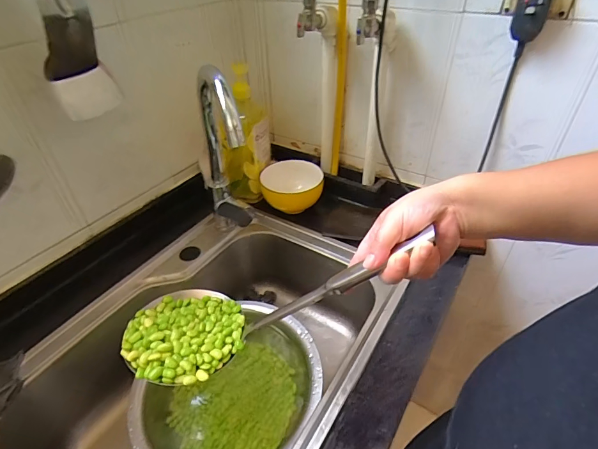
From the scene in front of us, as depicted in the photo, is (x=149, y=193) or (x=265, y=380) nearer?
(x=265, y=380)

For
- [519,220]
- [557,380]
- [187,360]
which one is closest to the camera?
[557,380]

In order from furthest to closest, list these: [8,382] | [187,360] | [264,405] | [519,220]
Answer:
[264,405]
[8,382]
[187,360]
[519,220]

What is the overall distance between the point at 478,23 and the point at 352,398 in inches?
22.72

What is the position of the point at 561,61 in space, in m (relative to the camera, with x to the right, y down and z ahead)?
(0.384, -0.238, 0.524)

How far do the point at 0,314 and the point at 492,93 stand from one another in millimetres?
886

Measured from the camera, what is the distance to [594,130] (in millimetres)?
547

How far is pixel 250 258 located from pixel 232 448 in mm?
351

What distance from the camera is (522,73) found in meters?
0.555

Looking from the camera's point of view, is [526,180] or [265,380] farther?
[265,380]

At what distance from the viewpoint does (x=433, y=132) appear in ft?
2.213

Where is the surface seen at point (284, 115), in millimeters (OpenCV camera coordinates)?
(-38, -292, 960)

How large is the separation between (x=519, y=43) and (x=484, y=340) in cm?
69.4

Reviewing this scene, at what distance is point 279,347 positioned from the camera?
686mm

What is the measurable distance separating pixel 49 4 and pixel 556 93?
2.330ft

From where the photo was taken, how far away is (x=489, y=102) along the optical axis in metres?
0.605

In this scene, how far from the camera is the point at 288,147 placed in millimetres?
925

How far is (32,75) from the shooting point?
19.99 inches

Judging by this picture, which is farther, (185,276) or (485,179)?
(185,276)

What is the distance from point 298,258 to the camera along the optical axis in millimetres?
749

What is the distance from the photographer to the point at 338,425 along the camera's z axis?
443 millimetres

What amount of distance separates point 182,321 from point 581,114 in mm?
654

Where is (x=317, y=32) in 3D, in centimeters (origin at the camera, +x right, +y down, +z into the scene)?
(3.4, -34.4, 64.3)
